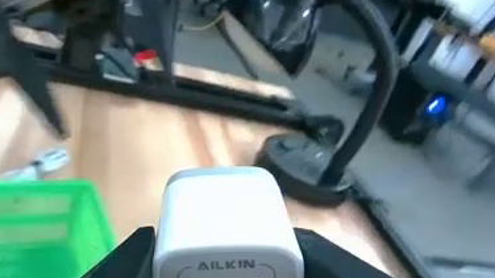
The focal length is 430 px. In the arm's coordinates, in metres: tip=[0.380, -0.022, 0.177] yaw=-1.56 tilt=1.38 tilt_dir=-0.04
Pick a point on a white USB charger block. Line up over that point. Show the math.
White USB charger block: at (229, 261)
Going straight down, the gripper lands at: (231, 250)
Gap right in the picture ≈ -0.006 m
Gap up in the picture ≈ -0.019 m
Picture right, in the arm's axes = (cos(yaw), sin(yaw)) = (cos(-1.56), sin(-1.56)) = (0.011, -1.000)
Picture up, in the arm's axes = (-sin(yaw), cos(yaw)) = (1.000, 0.011)
Move = gap right * picture right + gap up * picture up = -0.006 * (0.011, -1.000) + (-0.019) * (1.000, 0.011) = (-0.019, 0.006) m
New position = tip + move = (0.380, -0.022) + (-0.019, 0.006) = (0.361, -0.016) m
Distance to move = sqrt((-0.019)^2 + 0.006^2) = 0.01992 m
Lined up before the move (within 0.02 m)? 0.01992 < 0.02, so yes
